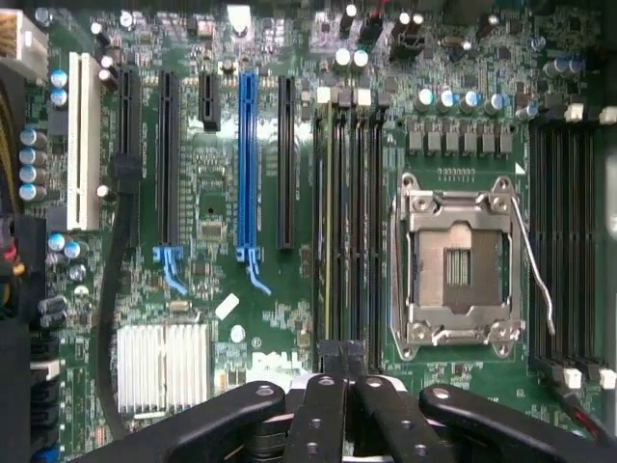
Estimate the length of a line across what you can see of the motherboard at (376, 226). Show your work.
Physical size ≈ 30.6 cm
Opposite edges: (45, 235), (601, 220)
Size in pixels = √((601 - 45)² + (235 - 220)²) = 556 px
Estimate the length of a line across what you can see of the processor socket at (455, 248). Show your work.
Physical size ≈ 8.3 cm
Opposite edges: (454, 192), (457, 344)
Size in pixels = √((457 - 454)² + (344 - 192)²) = 152 px
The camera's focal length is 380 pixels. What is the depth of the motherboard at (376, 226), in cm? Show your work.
Depth = focal length × physical size / size in pixels = 380 × 30.6 / 556 = 20.9 cm
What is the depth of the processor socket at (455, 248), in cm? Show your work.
Depth = focal length × physical size / size in pixels = 380 × 8.3 / 152 = 20.8 cm
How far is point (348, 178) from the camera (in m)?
0.21
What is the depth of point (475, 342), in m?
0.21
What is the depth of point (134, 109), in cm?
19.6
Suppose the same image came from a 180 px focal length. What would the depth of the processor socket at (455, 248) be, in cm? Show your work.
Depth = focal length × physical size / size in pixels = 180 × 8.3 / 152 = 9.8 cm
